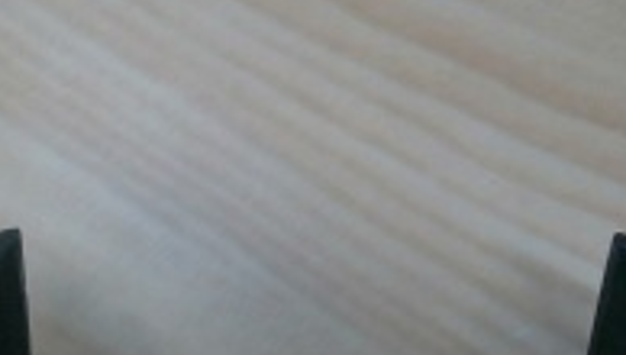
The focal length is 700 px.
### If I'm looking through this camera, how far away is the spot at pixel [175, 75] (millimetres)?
144 millimetres from the camera.

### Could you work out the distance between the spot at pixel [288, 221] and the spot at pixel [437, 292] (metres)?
Best guess: 0.029 metres.

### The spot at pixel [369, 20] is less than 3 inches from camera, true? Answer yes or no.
No

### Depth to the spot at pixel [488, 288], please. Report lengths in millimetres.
Roughly 125 millimetres.

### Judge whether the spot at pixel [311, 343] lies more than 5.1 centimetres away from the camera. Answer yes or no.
Yes

